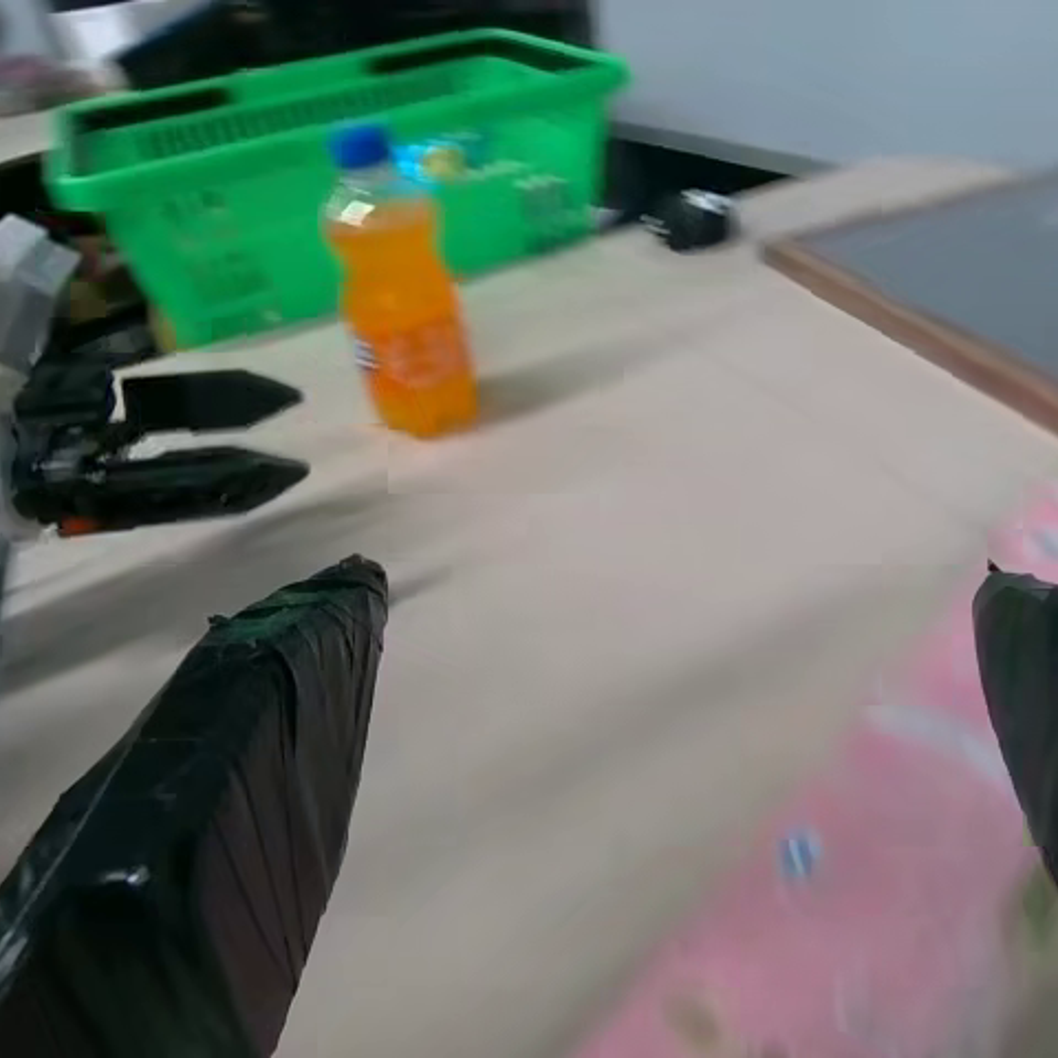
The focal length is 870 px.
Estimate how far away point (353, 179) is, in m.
0.415
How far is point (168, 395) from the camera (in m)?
0.387
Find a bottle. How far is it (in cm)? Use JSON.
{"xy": [402, 309], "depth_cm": 43.1}
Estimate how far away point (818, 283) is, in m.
0.545
